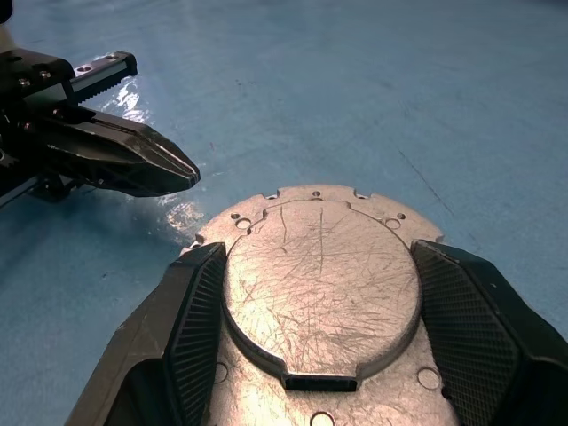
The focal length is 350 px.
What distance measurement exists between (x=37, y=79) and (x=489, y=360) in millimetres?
189

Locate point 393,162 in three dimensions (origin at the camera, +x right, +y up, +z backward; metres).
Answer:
(0.073, 0.033, -0.221)

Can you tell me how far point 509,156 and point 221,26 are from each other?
33.5 centimetres

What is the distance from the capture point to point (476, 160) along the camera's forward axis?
0.737 ft

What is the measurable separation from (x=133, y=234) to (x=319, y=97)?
17.9 cm

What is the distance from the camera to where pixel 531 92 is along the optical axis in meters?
0.28

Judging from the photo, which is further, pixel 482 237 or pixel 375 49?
pixel 375 49

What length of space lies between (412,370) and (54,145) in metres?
0.16

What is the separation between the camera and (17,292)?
15.9cm

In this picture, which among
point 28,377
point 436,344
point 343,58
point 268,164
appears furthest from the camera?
point 343,58

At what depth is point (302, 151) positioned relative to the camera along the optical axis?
22.9cm

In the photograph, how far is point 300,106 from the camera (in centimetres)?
26.9

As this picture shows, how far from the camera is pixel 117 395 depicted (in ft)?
0.18

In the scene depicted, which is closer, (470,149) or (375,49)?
(470,149)

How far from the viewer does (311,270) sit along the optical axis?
9.6 centimetres

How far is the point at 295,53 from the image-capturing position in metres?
0.34

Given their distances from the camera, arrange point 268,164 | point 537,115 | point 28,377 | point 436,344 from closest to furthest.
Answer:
point 436,344, point 28,377, point 268,164, point 537,115

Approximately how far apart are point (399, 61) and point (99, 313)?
315 millimetres

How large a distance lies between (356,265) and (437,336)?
2.6cm

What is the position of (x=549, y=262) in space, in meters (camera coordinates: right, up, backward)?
(0.133, -0.023, -0.170)

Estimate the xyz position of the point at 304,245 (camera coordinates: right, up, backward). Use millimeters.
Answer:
(8, -9, -103)

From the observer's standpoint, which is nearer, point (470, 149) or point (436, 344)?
point (436, 344)

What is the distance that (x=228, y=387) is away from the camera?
0.264ft
